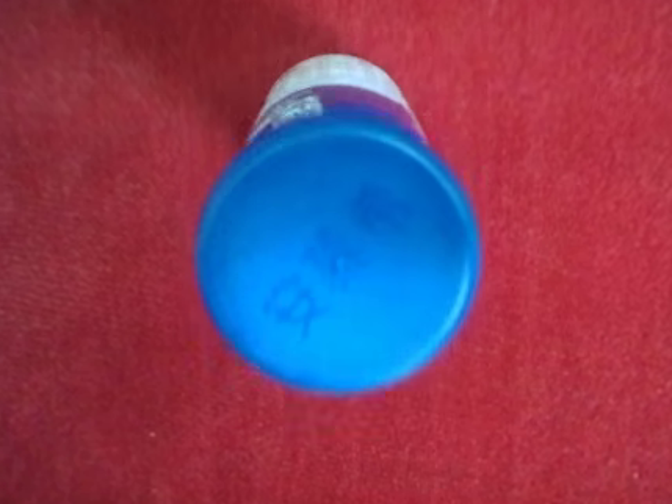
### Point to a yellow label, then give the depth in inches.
The camera can't see the yellow label from here.

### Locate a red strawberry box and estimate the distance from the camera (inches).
This image doesn't seem to have a red strawberry box in it.

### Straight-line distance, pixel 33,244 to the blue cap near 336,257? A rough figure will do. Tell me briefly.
As the crow flies, pixel 33,244 to the blue cap near 336,257 is 9 in.

